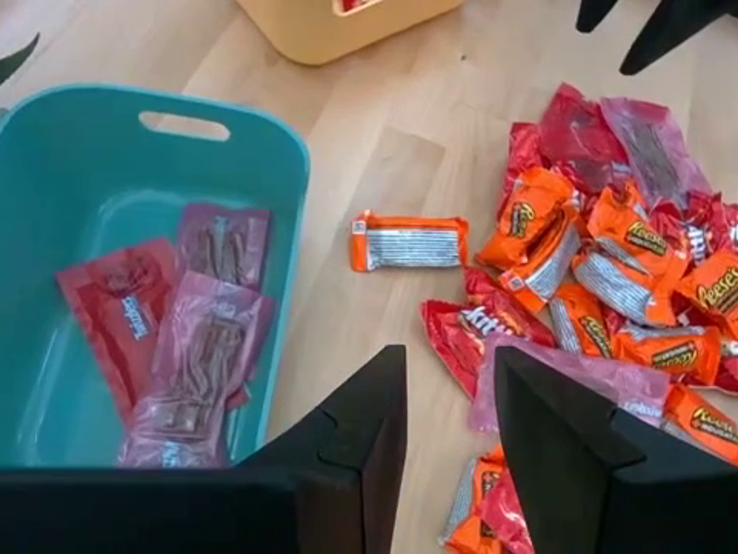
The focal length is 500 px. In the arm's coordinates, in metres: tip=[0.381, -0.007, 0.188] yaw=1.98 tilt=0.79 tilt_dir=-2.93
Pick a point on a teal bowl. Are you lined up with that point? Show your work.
Teal bowl: pixel (86, 182)
Spot straight below the gripper: (371, 449)
Gap right in the image ≈ -0.170 m
Gap up in the image ≈ 0.140 m
Image right, in the arm's axes = (cos(yaw), sin(yaw)) = (cos(1.98), sin(1.98)) = (-0.398, 0.917)
Image up, in the arm's axes = (-sin(yaw), cos(yaw)) = (-0.917, -0.398)
Move = gap right · image right + gap up · image up = -0.170 · (-0.398, 0.917) + 0.140 · (-0.917, -0.398) = (-0.061, -0.212) m
New position = tip + move = (0.381, -0.007) + (-0.061, -0.212) = (0.320, -0.219) m
Distance to move = √((-0.061)² + (-0.212)²) = 0.221 m
Lined up (within 0.02 m)? 0.221 ≥ 0.02, so no
